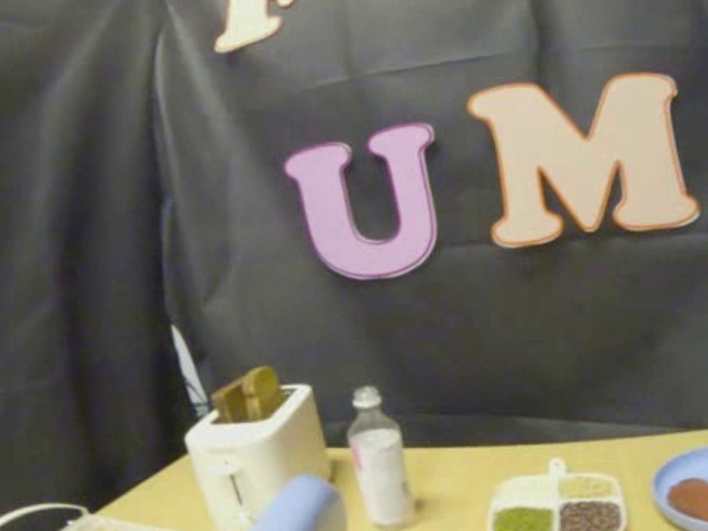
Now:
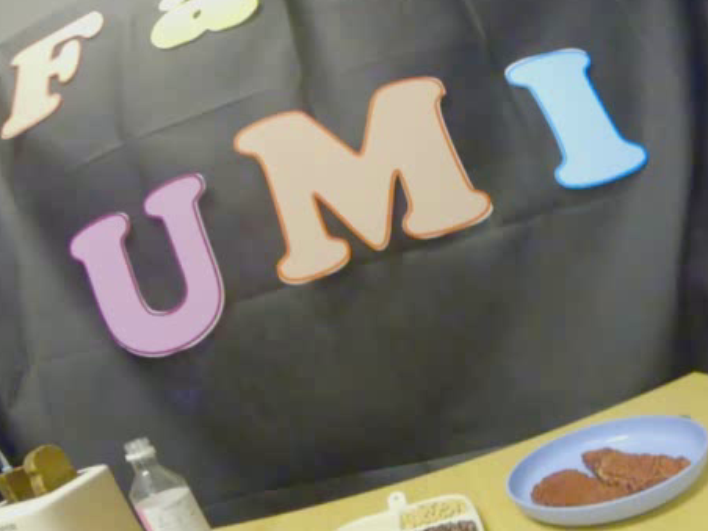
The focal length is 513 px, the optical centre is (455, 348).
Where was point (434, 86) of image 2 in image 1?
[667, 86]
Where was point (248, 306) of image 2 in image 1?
[454, 252]
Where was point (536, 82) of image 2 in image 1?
out of view
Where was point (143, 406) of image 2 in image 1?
[337, 321]
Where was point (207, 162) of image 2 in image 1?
[435, 113]
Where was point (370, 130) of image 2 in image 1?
[600, 117]
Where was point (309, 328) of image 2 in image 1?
[505, 284]
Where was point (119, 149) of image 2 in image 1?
[344, 83]
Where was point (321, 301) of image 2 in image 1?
[523, 263]
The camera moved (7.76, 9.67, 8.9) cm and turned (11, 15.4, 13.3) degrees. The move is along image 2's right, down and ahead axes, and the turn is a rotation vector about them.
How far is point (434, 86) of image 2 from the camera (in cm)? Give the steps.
Same point in image 1: (667, 86)
Lens distortion: too large to triangulate
Estimated depth ≈ 75.6 cm
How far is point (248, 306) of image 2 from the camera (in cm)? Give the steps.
Same point in image 1: (454, 252)
Lens distortion: too large to triangulate
Estimated depth ≈ 77.2 cm
